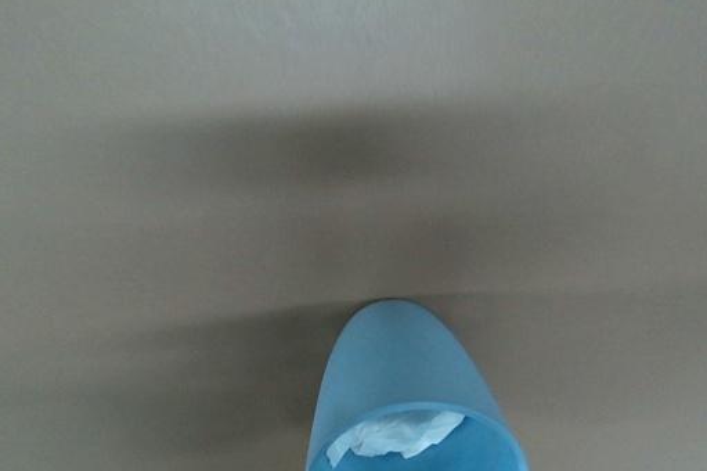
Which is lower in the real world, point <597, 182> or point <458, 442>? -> point <597, 182>
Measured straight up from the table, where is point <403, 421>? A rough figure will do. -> 48 mm
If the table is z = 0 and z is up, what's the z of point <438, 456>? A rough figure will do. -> 51 mm
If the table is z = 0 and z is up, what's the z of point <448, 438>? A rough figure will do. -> 46 mm
